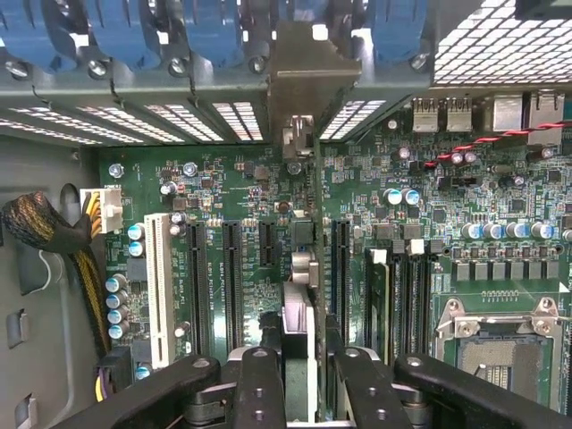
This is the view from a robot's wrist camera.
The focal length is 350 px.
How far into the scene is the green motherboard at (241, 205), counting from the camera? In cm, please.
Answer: 20.0
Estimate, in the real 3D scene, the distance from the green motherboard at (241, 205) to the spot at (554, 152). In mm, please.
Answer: 181
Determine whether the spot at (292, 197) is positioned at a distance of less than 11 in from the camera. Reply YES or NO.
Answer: YES
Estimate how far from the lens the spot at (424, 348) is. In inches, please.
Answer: 8.1
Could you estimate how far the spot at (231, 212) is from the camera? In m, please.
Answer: 0.201
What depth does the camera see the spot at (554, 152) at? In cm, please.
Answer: 19.9
